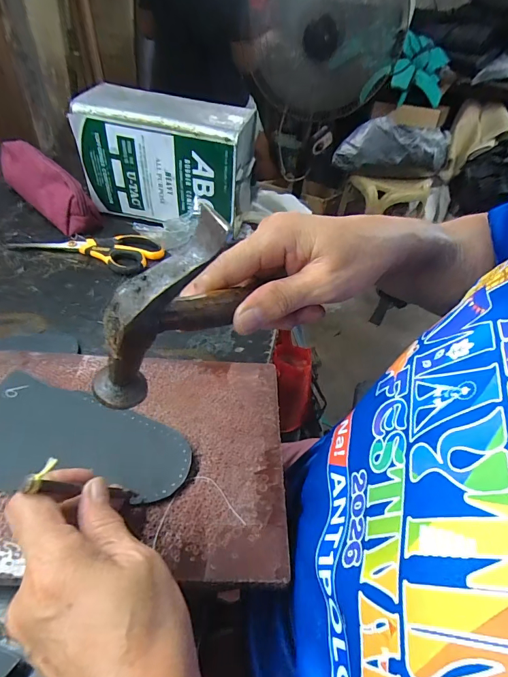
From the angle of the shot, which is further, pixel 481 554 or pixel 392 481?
pixel 392 481

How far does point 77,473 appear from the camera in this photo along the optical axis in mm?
218

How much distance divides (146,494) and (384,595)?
164mm

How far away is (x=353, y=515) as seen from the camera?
0.207 metres

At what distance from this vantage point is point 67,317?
0.437 metres

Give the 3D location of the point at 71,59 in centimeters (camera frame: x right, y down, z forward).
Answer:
(-90.1, -137.9, 187.8)

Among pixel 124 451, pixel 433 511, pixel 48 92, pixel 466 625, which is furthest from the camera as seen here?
pixel 48 92

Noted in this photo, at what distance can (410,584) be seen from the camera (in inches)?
5.84

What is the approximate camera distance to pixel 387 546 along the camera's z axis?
0.168 meters

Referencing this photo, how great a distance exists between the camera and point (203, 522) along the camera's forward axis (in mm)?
256

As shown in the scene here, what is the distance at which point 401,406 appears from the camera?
20.7 centimetres

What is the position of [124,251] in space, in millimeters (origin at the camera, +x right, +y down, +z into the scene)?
(-178, -119, 520)

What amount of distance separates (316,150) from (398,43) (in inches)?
27.71

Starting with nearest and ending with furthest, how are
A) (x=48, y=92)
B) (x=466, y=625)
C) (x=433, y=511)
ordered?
(x=466, y=625) → (x=433, y=511) → (x=48, y=92)

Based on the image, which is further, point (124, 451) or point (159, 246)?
point (159, 246)

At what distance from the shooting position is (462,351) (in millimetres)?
193

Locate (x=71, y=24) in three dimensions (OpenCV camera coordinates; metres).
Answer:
(-1.041, -1.789, 2.162)

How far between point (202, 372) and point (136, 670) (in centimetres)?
22.2

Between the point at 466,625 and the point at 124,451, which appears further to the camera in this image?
the point at 124,451

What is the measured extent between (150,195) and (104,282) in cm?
15.9

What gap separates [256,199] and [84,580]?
60.9cm

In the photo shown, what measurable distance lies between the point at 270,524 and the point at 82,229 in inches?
19.11

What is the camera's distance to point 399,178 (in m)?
1.489
